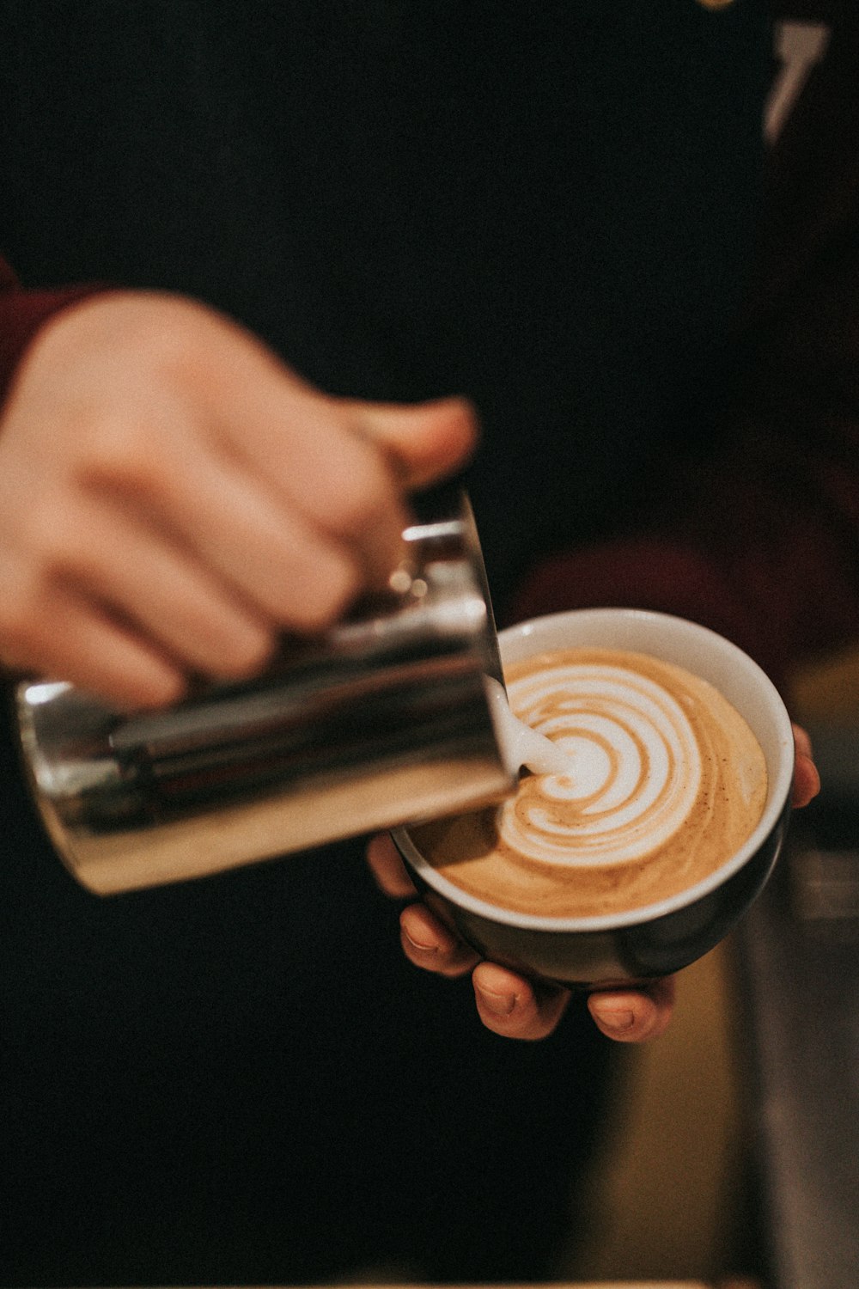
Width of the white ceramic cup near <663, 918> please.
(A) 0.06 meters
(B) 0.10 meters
B

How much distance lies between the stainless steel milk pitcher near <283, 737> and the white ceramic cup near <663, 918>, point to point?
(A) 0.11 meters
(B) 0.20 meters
A

